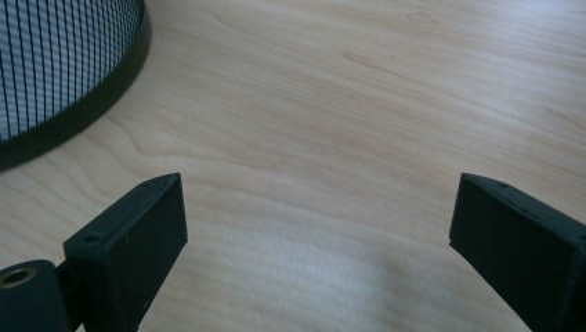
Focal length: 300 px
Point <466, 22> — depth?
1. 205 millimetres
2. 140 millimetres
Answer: 1.
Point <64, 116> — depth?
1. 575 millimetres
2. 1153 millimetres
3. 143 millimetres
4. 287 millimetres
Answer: 3.
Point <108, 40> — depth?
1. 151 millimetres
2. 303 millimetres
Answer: 1.
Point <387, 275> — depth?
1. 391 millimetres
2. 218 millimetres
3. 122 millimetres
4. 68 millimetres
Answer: 3.
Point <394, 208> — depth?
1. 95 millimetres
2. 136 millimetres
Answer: 2.
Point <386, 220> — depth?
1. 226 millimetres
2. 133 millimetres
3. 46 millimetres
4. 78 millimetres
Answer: 2.
